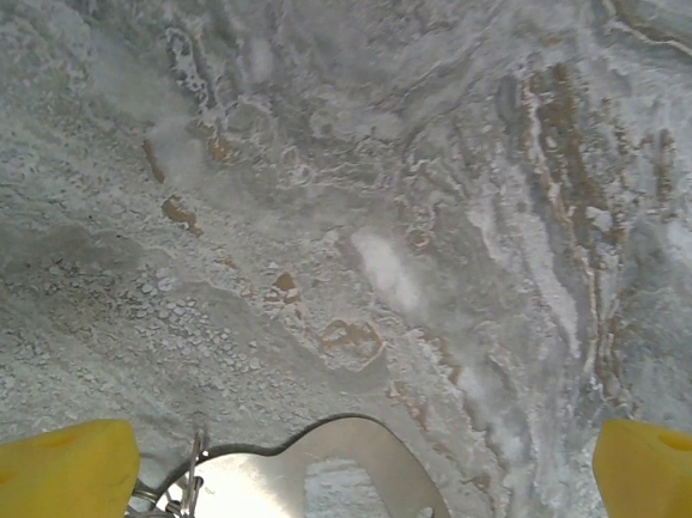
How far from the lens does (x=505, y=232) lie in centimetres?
16.6

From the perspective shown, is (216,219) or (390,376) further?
(390,376)

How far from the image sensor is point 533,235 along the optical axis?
172 mm

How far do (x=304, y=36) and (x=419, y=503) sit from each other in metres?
0.161

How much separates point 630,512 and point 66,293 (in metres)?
0.128

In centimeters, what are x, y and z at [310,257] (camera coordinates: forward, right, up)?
(13.7, -1.0, 0.0)

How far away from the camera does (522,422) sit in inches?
7.31

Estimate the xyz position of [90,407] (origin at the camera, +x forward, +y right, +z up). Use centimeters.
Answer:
(11.9, -6.5, -3.8)

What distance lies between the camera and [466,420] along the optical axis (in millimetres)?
173

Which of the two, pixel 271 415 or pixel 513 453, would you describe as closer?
pixel 271 415

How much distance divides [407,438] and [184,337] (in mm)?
85

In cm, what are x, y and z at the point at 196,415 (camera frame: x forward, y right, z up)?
(13.1, -4.2, -4.4)

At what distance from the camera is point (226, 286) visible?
0.129 metres

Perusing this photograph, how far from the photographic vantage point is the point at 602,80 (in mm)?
174

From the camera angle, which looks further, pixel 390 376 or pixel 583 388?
pixel 583 388

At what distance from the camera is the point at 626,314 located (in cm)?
20.2

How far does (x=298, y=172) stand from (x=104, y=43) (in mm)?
54

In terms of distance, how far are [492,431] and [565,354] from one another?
0.045 metres

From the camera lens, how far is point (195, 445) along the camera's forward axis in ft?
0.433

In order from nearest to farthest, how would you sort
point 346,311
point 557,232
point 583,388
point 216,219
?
1. point 216,219
2. point 346,311
3. point 557,232
4. point 583,388

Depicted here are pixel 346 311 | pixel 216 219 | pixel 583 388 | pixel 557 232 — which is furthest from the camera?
pixel 583 388

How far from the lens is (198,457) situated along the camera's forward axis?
13.3 cm
